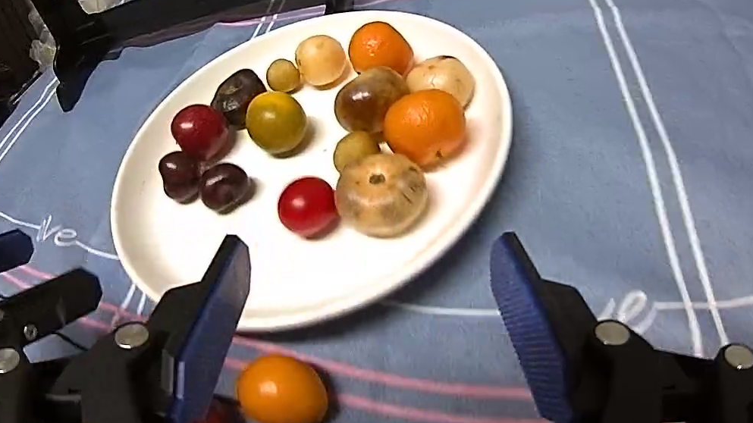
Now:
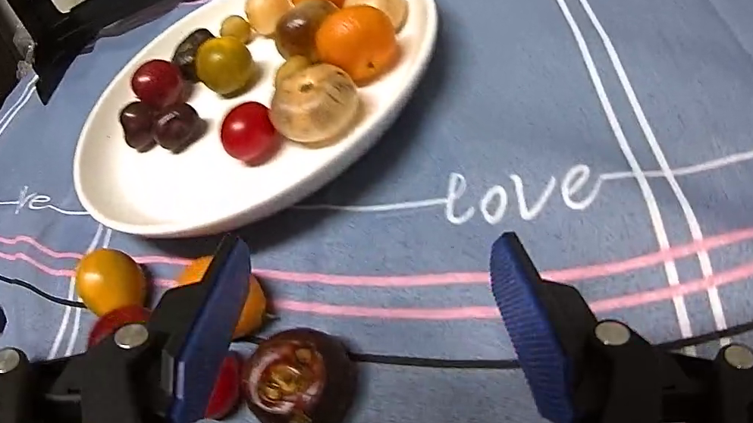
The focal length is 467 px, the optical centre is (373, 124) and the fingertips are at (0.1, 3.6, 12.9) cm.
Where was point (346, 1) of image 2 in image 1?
[413, 74]
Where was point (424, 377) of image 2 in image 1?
out of view
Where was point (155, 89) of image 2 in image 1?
[198, 139]
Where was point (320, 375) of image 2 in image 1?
out of view
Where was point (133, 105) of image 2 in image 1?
[173, 155]
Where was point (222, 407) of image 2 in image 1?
out of view
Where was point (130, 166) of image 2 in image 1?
[167, 216]
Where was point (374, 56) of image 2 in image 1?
[443, 146]
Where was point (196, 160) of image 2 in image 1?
[244, 224]
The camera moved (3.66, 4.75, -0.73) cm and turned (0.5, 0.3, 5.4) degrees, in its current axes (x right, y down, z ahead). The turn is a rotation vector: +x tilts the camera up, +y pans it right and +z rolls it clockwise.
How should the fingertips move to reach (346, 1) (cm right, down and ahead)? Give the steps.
Same point in image 1: (413, 74)
Lens distortion: small
Without the rotation = (413, 74) rotated by (-0.5, -0.3, -5.4) degrees = (406, 75)
Disparity in y = 75 − 1 = 74 px
Pixels from centre = 75 − 124 = -49 px
Depth = (focal length × move down − pixels from centre × move ahead) / disparity = (467 × 4.75 − (-49) × (-0.73)) / 74 = (2218.25 − 35.77) / 74 = 2182.48 / 74 = 29.5 cm
Right of the camera ≈ -1.7 cm
Down from the camera ≈ -8.0 cm
From the fingertips = (right, down, depth) − fingertips = (-1.7, -8.0, 29.5) − (0.1, 3.6, 12.9) = (-1.8, -11.6, 16.6) cm
Between the fingers? no
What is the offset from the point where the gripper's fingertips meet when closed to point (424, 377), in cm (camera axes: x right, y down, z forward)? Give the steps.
Same point in image 1: out of view, so can't triangulate
Depth by eye ≈ 14.8 cm
Right of the camera ≈ 1.8 cm
Down from the camera ≈ 9.0 cm
From the fingertips = (right, down, depth) − fingertips = (1.8, 9.0, 14.8) − (0.1, 3.6, 12.9) = (1.7, 5.4, 1.9) cm
Between the fingers? no
